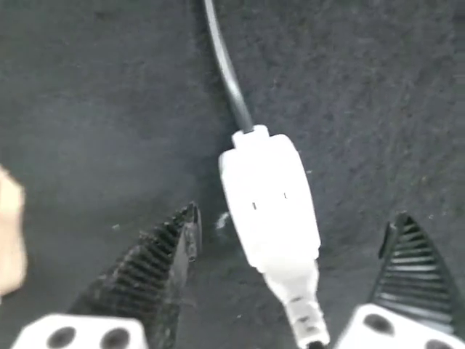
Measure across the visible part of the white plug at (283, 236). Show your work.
True size ~ 2.9 cm
Endpoints: (242, 247), (317, 227)
Apparent size = sqrt((317 - 242)**2 + (247 - 227)**2) = 78 px
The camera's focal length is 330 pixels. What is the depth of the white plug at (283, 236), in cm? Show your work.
Depth = focal length * true size / apparent size = 330 * 2.9 / 78 = 12.3 cm
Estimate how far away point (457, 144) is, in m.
0.146
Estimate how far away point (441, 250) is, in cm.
17.6
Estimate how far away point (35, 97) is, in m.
0.115
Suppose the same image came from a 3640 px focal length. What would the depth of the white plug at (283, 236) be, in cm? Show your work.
Depth = focal length * true size / apparent size = 3640 * 2.9 / 78 = 135.3 cm
